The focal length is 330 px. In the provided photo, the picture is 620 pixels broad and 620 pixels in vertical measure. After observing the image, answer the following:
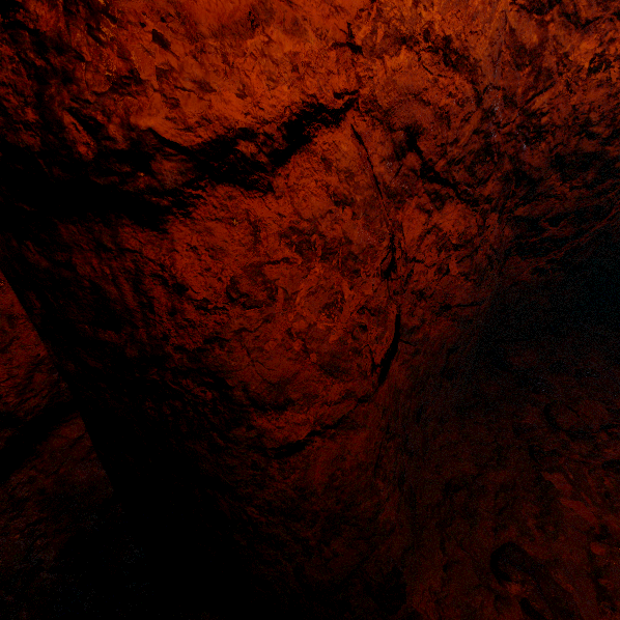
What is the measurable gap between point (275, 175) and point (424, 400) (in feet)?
5.50

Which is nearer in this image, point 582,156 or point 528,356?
point 582,156

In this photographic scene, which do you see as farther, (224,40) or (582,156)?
(582,156)

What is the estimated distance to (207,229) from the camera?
1.07 metres

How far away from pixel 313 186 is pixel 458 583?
1.79m

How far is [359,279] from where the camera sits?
155 cm

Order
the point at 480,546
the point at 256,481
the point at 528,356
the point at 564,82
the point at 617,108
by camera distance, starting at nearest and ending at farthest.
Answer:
the point at 256,481
the point at 480,546
the point at 564,82
the point at 617,108
the point at 528,356

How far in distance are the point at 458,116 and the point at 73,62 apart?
165 centimetres

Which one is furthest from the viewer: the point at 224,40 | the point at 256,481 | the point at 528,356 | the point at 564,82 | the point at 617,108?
the point at 528,356

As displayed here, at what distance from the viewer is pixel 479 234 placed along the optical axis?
221cm

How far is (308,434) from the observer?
4.31 feet

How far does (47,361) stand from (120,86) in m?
0.98

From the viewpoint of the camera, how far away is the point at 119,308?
110 cm

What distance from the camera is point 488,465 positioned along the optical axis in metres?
1.99

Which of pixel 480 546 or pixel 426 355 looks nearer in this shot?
pixel 480 546

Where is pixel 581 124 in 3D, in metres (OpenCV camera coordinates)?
(1.73, -1.18, 2.17)

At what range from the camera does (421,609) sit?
1385 millimetres

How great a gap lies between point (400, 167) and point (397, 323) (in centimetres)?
79

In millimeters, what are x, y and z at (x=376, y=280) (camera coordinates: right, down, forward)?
(329, -145, 1649)

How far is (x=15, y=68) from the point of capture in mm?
830

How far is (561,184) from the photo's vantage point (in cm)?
242

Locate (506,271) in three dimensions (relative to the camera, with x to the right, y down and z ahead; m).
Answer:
(1.61, -0.32, 2.76)

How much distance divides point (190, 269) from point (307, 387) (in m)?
0.64
